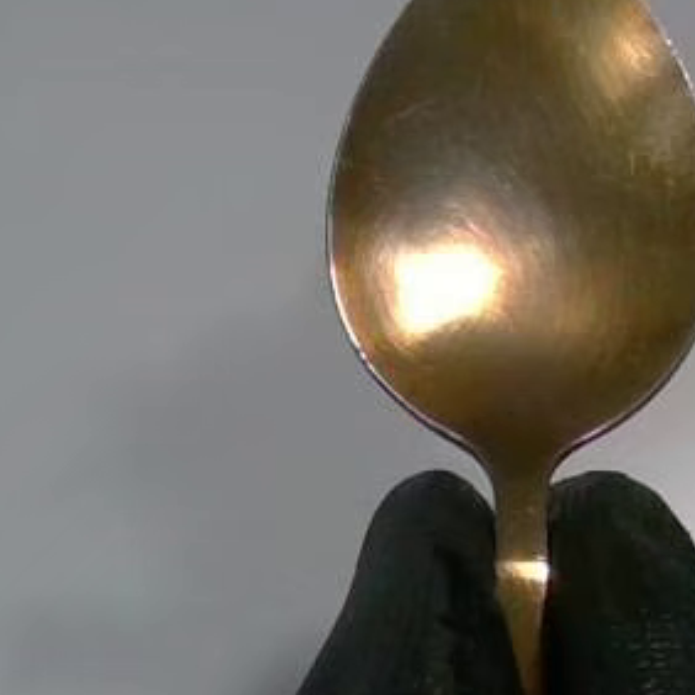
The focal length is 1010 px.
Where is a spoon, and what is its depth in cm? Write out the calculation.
Pixel: (518, 203)
Endpoints: (329, 235), (668, 376)
Apparent size = √((668 - 329)² + (376 - 235)²) = 367 px
Physical size ≈ 3.9 cm
Distance = focal length · physical size / apparent size = 1010 · 3.9 / 367 = 10.7 cm
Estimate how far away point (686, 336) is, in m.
0.11
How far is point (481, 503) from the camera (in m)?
0.10
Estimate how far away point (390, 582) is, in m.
0.08
